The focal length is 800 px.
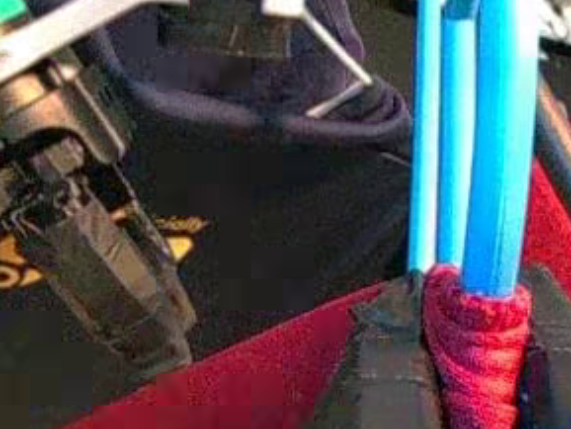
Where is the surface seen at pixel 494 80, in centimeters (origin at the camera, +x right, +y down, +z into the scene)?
(1.8, -1.2, 6.8)

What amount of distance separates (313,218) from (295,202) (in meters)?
0.019

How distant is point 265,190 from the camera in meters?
0.443

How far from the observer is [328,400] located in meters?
0.075

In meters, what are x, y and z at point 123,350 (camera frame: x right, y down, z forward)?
(-0.059, 0.050, 0.303)

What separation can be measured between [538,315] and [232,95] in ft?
1.471

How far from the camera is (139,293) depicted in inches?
11.46

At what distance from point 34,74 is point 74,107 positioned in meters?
0.016

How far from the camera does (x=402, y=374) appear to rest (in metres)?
0.075

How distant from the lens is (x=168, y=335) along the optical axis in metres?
0.305

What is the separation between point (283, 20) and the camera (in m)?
0.290

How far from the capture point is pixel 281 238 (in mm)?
478

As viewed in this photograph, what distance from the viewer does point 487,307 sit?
0.075 meters

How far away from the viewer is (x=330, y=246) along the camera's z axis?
489mm

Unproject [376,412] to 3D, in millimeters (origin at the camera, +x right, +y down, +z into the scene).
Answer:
(8, 17, 70)

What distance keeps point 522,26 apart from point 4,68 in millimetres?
227
